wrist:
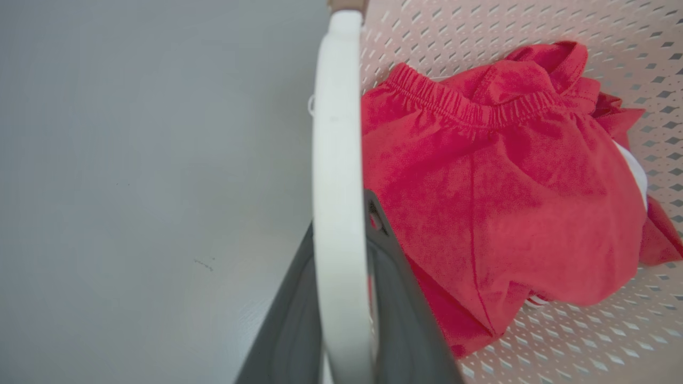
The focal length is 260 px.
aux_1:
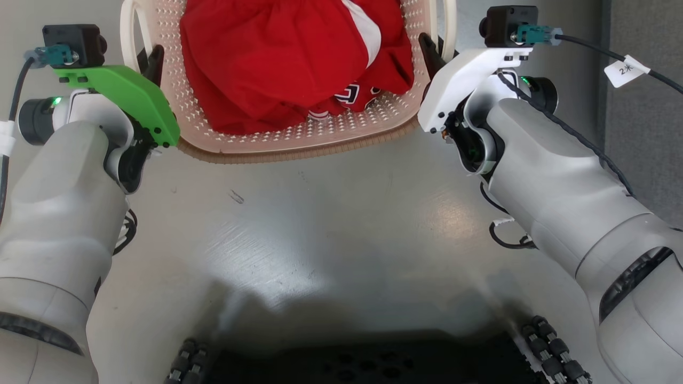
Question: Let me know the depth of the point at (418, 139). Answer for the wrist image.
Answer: approx. 5.8 in

